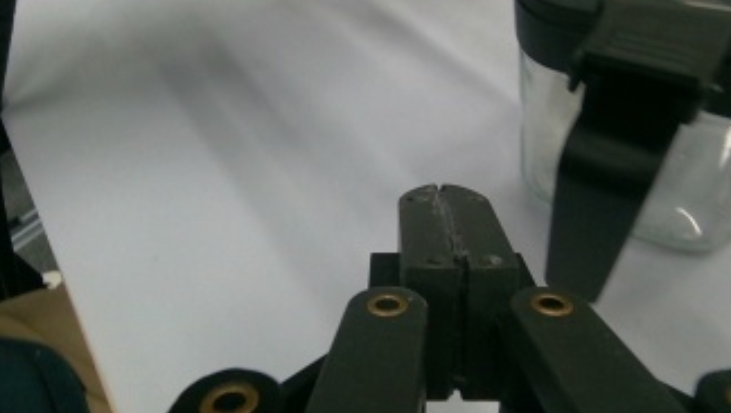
How far is the surface at <201, 199> from where the picture was taken in centimetres?
Answer: about 21.6 centimeters
camera to the surface at <59, 396> distance pls
Use centimetres.
Answer: about 22.6 centimeters
How far away does the surface at <508, 355> sit from the point where this was shot in centimetres?
Answer: about 7.1 centimeters
So which is further, the surface at <131, 138> or the surface at <77, 303>?
Answer: the surface at <131, 138>
how far the surface at <260, 249> from the surface at <131, 138>
Use centimetres.
Answer: about 10.5 centimeters
So how far away from us is the surface at <326, 231> in this picture in centimetres?
Answer: about 19.0 centimeters
Is the surface at <260, 249> at less than 30 centimeters from the camera? True or false?
Answer: true
